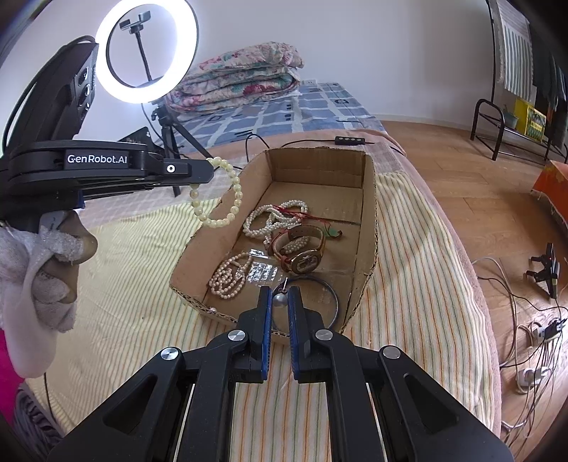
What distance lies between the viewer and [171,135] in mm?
391

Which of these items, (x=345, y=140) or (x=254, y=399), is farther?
(x=345, y=140)

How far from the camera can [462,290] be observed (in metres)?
0.18

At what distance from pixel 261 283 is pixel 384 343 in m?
0.14

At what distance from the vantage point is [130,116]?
0.73 meters

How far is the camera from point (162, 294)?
0.25 metres

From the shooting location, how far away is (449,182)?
787mm

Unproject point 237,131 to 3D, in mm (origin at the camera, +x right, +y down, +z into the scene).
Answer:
(-146, -359, 683)

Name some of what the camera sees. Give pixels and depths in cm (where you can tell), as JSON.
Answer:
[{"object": "cardboard box", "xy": [369, 220]}, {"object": "striped blanket", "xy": [419, 256], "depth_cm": 22.0}, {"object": "gold watch", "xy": [302, 249]}, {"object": "small silver ball", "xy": [279, 300]}, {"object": "dark thin bangle", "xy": [332, 295]}, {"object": "bracelet", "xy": [220, 194]}]

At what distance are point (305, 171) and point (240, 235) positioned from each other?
0.14 m

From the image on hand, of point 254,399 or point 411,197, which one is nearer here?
point 254,399

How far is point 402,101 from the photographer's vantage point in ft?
4.02

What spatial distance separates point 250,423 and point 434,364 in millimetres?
177

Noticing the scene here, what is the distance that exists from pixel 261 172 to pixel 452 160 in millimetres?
1224

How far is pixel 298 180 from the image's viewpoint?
0.35 meters

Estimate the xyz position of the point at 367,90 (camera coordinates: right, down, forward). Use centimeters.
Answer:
(63.1, -104.9, 122.8)

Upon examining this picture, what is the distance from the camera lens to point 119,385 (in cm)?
16.5

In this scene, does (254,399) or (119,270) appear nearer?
(254,399)
